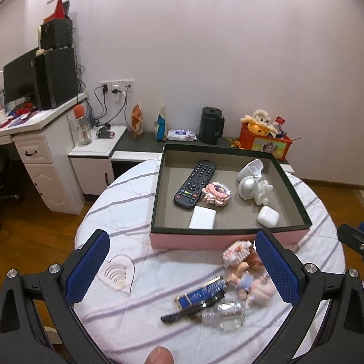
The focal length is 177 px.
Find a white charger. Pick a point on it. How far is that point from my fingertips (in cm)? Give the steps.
Where the fingertips would meet: at (180, 226), depth ≈ 13.1 cm
White charger: at (202, 217), depth ≈ 29.3 cm
Forward = object depth − fingertip depth = 29.3 − 13.1 = 16.2 cm
Right of the fingertips ≈ 3.6 cm
Down from the fingertips ≈ 2.9 cm
Distance = √(forward² + right² + down²) = √(16.2² + 3.6² + 2.9²) = 16.8 cm
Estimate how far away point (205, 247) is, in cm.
26.5
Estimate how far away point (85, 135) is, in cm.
98.6
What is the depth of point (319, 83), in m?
0.899
